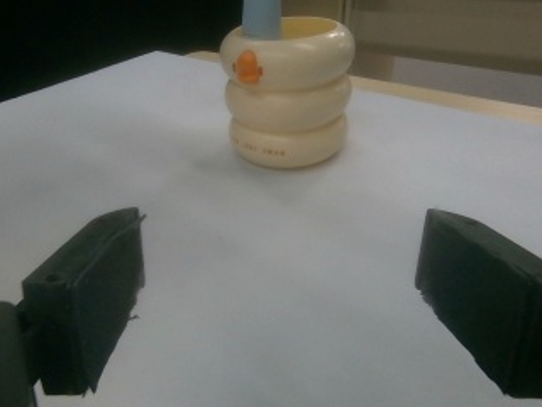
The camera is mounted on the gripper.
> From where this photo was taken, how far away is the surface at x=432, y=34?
1510mm
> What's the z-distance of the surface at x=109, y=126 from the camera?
382mm
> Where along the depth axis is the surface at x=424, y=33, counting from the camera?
1521mm
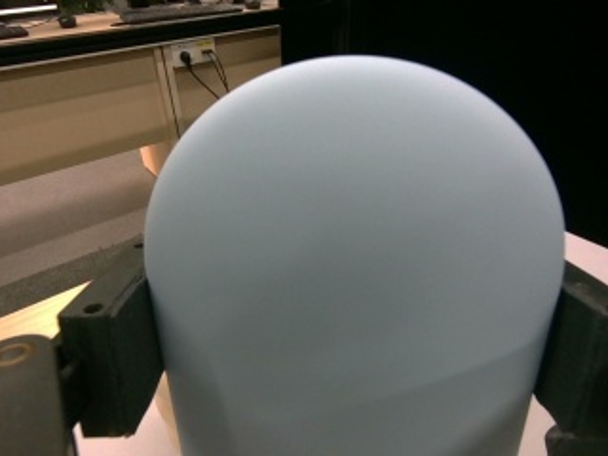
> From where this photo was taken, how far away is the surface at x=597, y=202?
890mm
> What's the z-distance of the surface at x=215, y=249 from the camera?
69mm
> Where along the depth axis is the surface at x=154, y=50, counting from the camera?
1458mm
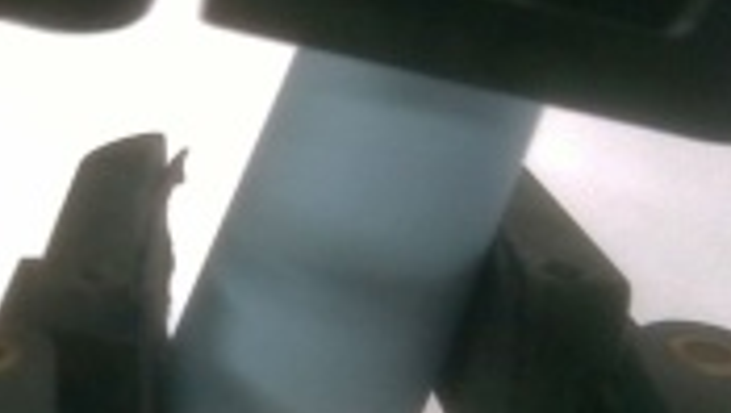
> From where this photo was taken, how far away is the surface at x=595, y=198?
183mm
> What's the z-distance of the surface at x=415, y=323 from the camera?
92mm
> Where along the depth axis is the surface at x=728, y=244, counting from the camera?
166mm
